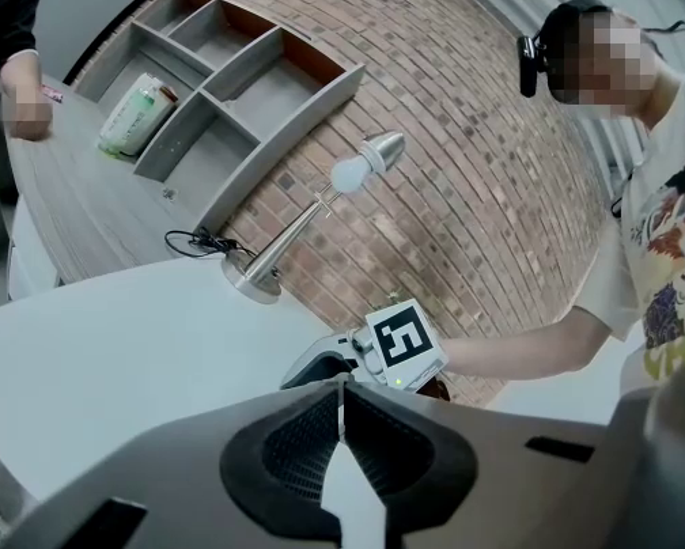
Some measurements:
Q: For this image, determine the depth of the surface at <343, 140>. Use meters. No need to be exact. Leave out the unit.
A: 0.55
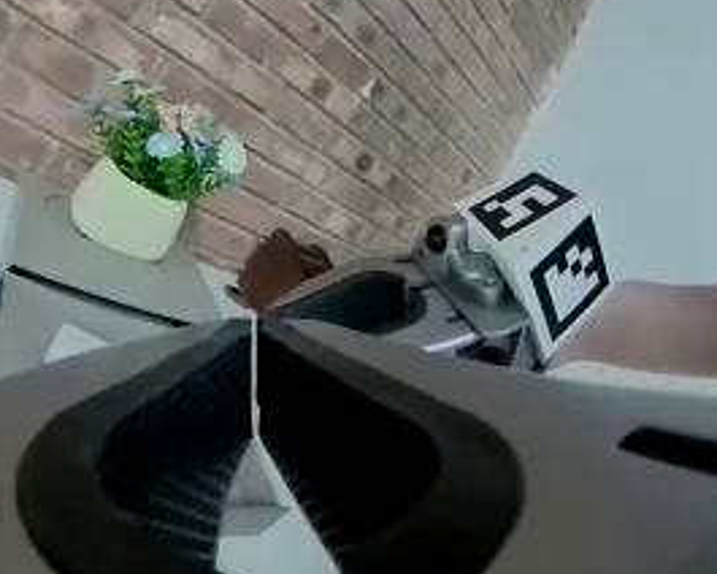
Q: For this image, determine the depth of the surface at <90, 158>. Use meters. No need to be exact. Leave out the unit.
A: 0.44
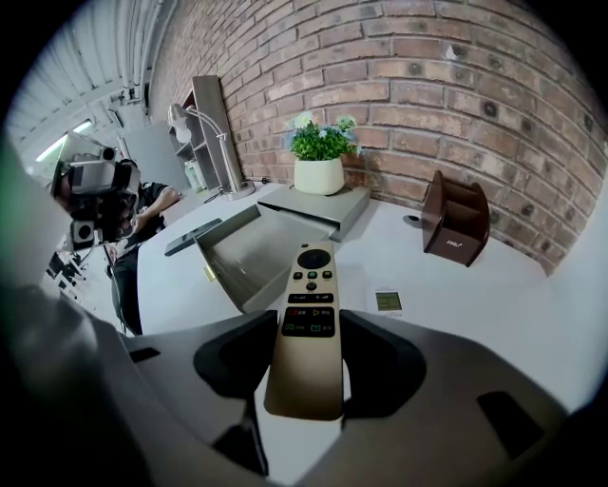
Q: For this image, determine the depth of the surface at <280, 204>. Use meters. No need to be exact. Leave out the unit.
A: 0.32
